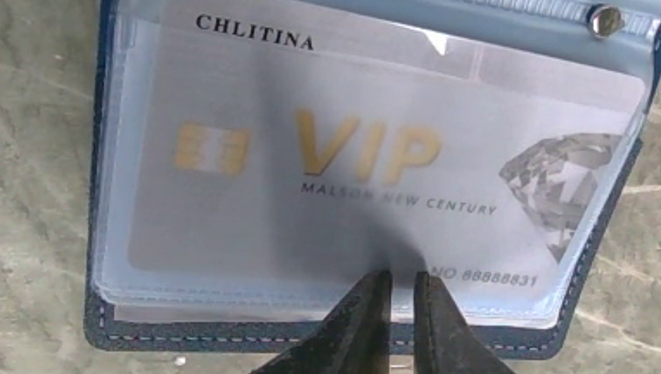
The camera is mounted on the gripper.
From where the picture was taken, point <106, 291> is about 14 cm away.
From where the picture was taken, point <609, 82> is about 13 cm away.
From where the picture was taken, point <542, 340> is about 17 cm away.
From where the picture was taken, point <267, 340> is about 16 cm away.
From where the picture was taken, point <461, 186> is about 14 cm away.
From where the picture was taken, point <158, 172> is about 13 cm away.
